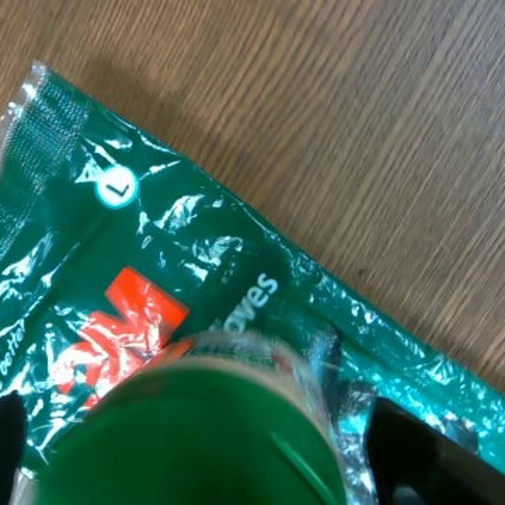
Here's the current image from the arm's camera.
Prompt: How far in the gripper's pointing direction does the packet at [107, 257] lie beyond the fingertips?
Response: 8.0 centimetres from the fingertips.

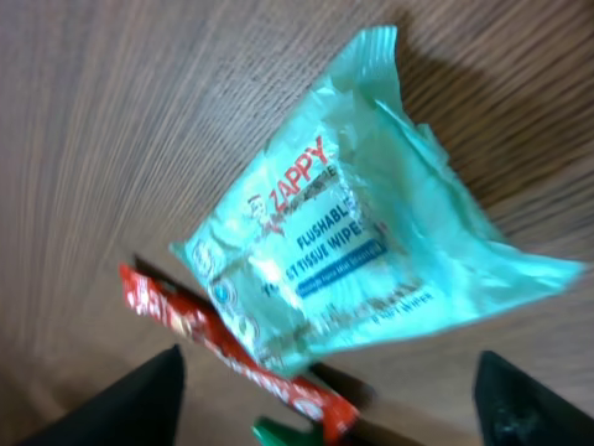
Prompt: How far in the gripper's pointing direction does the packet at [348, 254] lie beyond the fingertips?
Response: 2.9 centimetres from the fingertips.

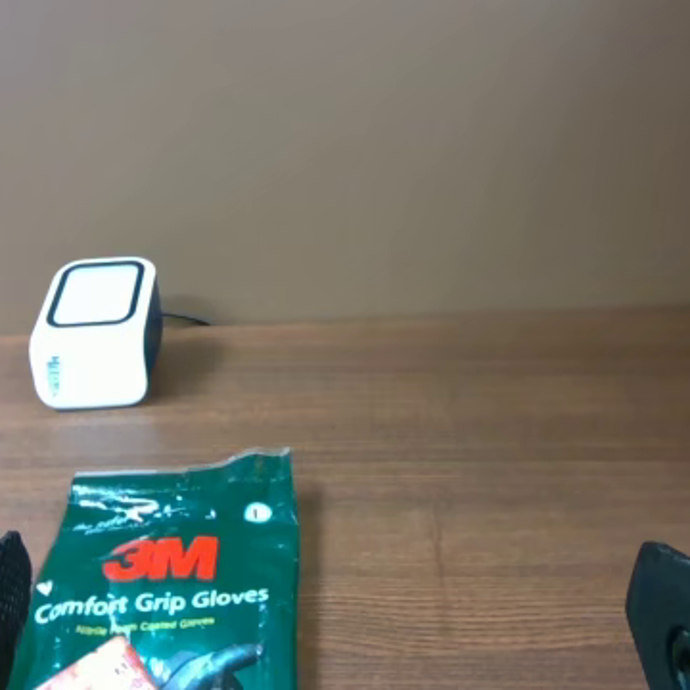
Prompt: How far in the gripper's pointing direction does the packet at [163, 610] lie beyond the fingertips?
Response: 14.1 centimetres from the fingertips.

